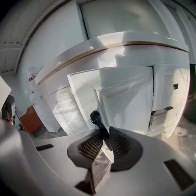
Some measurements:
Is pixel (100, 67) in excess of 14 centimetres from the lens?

yes

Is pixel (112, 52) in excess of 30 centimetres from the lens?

no

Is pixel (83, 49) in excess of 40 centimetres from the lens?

no

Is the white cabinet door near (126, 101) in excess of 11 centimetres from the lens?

yes

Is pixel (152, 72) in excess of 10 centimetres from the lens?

yes

